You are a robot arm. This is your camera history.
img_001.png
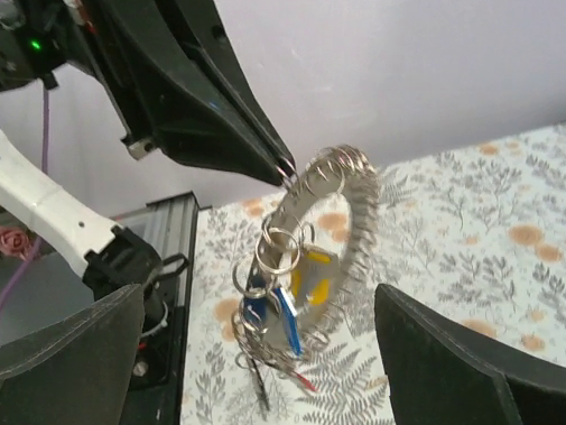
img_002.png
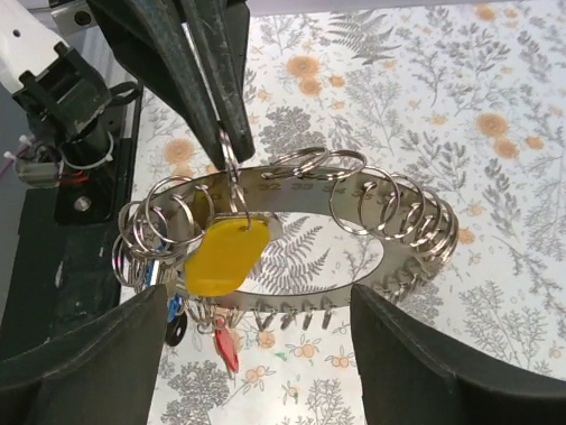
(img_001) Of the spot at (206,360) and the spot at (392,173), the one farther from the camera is the spot at (392,173).
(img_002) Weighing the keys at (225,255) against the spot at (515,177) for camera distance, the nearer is the keys at (225,255).
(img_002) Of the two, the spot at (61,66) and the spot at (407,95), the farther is the spot at (407,95).
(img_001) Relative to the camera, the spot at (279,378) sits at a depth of 48.4cm.
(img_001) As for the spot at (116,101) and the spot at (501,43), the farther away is the spot at (501,43).
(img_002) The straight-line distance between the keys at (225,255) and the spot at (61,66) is 38.1cm.
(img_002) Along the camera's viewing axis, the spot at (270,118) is 59.2cm out.
